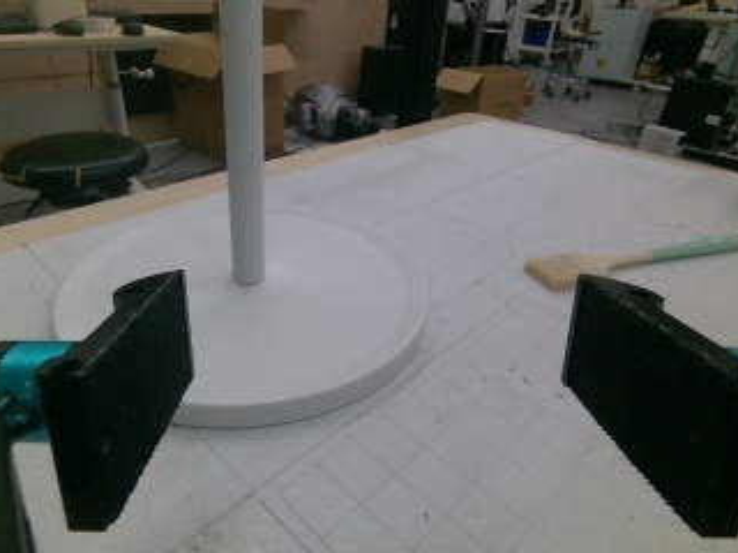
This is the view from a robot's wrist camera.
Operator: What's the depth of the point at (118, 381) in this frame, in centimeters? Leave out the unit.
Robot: 7.2
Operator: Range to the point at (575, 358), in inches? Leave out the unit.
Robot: 4.2
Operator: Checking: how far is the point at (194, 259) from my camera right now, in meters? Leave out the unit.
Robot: 0.300
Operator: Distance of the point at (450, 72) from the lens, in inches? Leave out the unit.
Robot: 113.3
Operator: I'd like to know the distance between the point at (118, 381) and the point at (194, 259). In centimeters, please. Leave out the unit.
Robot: 24.0
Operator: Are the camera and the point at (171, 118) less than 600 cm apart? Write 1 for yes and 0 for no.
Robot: 1
